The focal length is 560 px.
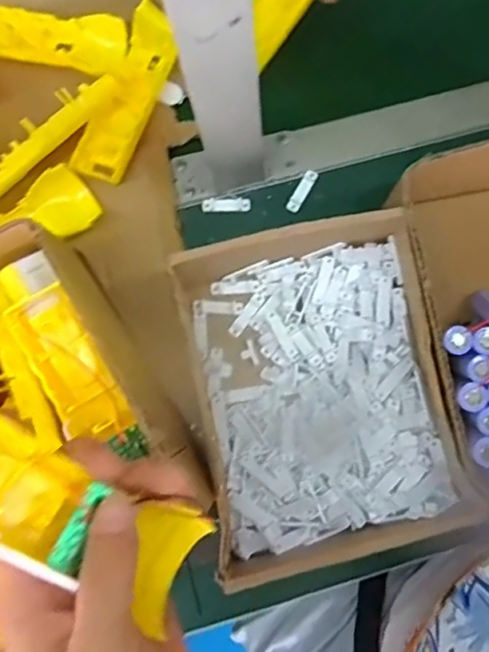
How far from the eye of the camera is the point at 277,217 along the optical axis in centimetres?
44.1

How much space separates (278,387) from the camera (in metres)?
0.413

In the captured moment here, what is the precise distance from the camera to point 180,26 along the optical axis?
0.251 m

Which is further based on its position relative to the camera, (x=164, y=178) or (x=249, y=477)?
(x=164, y=178)

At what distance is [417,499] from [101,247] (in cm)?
29.0

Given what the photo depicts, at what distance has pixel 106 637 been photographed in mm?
219

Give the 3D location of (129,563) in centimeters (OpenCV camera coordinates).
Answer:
(-4.5, 9.3, 23.3)

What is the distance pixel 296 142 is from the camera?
1.466 feet

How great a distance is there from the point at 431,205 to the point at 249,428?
227 mm

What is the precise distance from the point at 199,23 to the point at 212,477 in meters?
0.260

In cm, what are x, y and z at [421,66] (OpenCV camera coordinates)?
(17.8, -26.1, 53.0)

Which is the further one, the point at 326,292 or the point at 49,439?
the point at 326,292

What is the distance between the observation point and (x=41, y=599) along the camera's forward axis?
235 millimetres

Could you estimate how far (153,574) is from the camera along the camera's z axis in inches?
10.96

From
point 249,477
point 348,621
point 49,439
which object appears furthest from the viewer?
point 348,621

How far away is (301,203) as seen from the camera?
0.442 meters

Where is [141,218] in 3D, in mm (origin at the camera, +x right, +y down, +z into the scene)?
(-80, -85, 438)

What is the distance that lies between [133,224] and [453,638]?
1.102 ft

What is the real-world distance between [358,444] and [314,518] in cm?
5.7

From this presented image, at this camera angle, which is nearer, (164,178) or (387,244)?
(387,244)

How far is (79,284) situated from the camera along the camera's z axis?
36.3cm

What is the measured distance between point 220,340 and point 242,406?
2.00 inches

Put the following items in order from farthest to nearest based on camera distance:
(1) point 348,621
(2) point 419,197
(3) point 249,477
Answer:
(1) point 348,621, (2) point 419,197, (3) point 249,477
